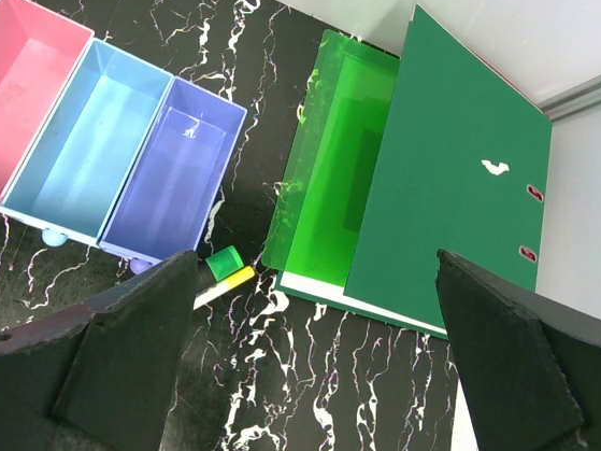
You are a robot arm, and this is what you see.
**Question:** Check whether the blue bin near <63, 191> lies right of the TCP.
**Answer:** Nope

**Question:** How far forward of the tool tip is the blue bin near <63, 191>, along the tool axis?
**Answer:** Roughly 18.7 centimetres

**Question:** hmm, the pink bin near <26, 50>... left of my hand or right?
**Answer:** Left

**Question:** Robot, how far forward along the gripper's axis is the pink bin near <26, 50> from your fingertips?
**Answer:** Roughly 29.7 centimetres

